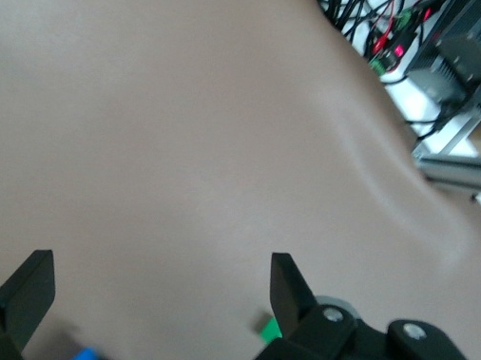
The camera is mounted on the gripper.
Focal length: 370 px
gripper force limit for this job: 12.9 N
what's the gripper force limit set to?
12.9 N
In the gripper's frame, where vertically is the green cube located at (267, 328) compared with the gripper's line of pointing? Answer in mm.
Down 249 millimetres.
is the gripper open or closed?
it's open
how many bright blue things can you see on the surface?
there's one bright blue thing, partly in view at the bottom edge.
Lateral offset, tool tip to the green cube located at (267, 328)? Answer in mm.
Right 128 millimetres.
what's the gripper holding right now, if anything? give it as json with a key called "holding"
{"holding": null}
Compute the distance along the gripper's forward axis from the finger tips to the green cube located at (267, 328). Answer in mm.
348 millimetres.
